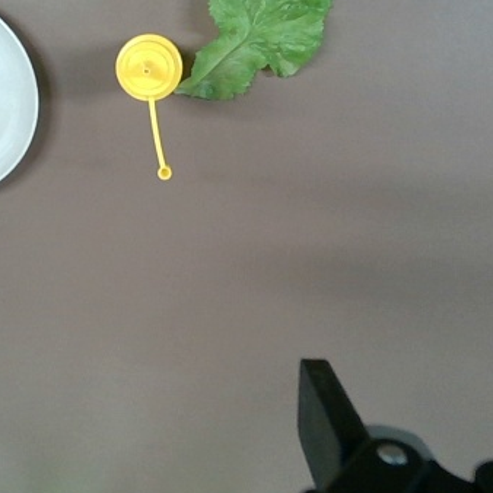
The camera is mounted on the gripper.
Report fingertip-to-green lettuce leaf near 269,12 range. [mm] 418
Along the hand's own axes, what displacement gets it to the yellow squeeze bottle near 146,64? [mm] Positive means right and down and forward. [-7, -102, 240]
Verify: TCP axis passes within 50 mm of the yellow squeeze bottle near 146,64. Nope.
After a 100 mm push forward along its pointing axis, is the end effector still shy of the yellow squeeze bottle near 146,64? Yep.
